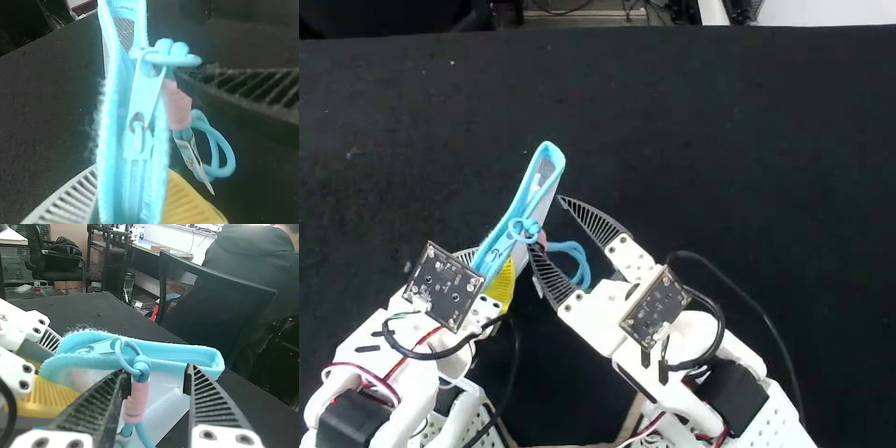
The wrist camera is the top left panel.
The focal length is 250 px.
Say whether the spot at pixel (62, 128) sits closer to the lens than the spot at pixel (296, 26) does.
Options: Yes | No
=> No
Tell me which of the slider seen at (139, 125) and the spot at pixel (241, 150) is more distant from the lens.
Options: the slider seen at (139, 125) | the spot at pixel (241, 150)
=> the spot at pixel (241, 150)
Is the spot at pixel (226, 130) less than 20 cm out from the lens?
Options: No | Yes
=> No
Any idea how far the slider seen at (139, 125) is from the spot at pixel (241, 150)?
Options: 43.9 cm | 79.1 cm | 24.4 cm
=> 24.4 cm
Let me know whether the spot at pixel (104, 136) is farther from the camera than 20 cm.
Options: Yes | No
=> No
